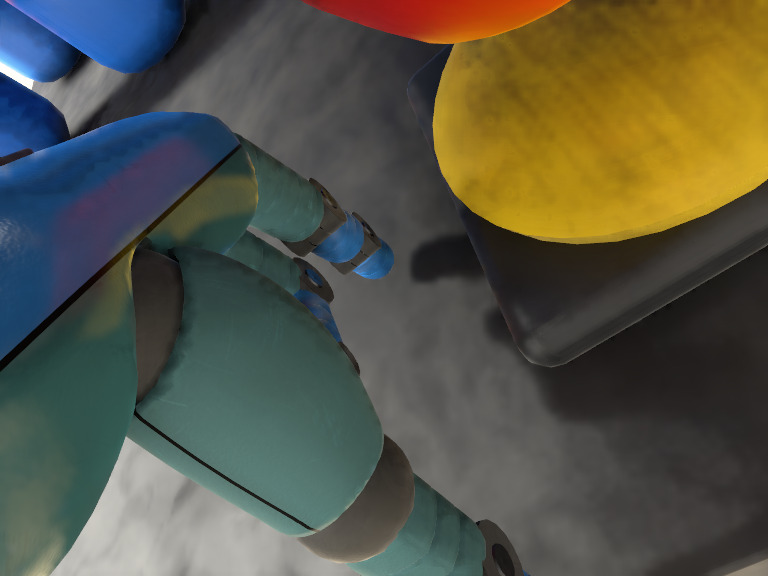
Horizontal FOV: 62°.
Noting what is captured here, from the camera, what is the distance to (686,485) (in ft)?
0.461

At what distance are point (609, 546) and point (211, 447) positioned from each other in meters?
0.102

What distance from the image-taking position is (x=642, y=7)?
0.523 feet

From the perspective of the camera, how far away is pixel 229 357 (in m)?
0.083

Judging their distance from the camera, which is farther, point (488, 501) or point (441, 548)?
point (488, 501)

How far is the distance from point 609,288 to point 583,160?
31 mm

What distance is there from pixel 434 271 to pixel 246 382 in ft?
0.444

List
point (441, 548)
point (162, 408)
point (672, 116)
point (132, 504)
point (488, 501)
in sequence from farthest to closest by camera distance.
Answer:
1. point (132, 504)
2. point (488, 501)
3. point (672, 116)
4. point (441, 548)
5. point (162, 408)

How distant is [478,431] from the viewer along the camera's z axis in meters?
0.179

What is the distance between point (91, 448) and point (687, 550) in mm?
122

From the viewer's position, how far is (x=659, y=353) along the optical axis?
155mm

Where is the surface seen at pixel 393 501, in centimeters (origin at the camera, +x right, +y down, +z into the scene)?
(0.2, 3.4, 10.2)

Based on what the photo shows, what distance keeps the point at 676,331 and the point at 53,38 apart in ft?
2.045

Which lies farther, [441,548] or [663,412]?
[663,412]

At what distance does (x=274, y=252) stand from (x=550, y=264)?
71mm

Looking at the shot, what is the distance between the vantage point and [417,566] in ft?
0.356

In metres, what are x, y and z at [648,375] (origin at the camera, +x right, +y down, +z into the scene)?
(0.064, 0.021, 0.155)

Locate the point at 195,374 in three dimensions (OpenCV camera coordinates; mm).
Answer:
(-24, 11, 82)

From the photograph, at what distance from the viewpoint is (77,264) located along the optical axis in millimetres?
71

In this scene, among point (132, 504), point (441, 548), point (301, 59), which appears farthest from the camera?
point (301, 59)

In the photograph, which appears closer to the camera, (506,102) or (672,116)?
(672,116)

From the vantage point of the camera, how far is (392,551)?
106 millimetres

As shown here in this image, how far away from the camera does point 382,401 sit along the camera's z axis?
206mm
